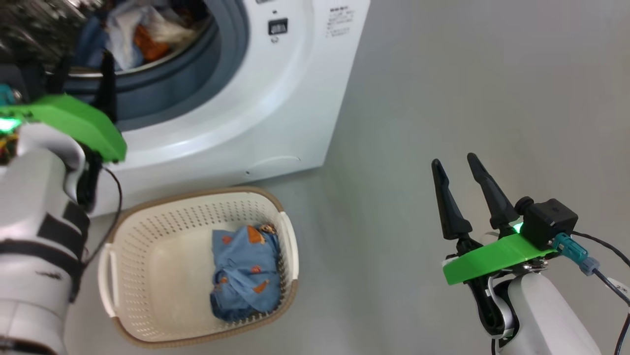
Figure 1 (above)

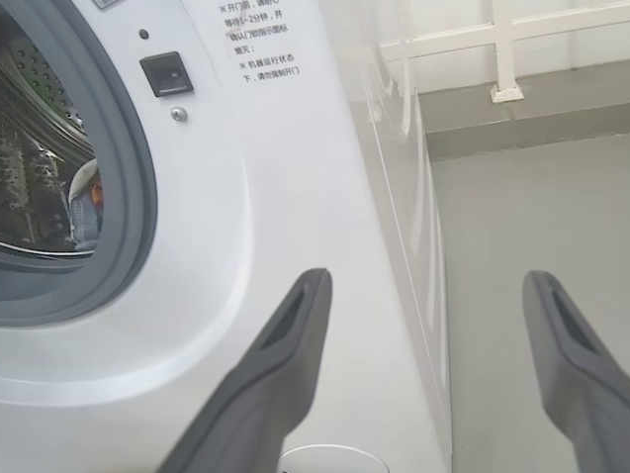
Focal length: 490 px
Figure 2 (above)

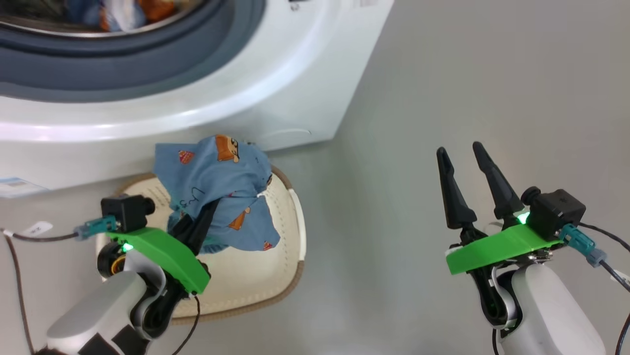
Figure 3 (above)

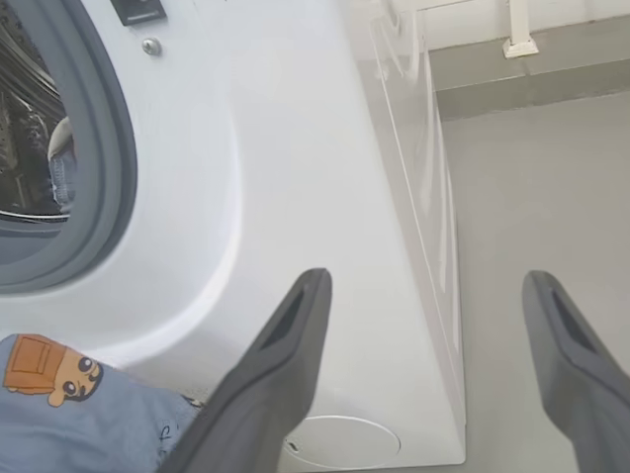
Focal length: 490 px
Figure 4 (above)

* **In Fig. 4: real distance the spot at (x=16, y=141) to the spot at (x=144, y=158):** 0.39 m
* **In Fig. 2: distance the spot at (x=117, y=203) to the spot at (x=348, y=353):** 0.18 m
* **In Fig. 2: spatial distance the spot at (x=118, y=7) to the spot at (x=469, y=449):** 0.49 m
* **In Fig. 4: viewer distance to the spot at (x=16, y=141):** 0.60 m
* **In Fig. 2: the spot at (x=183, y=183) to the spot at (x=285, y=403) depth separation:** 0.23 m
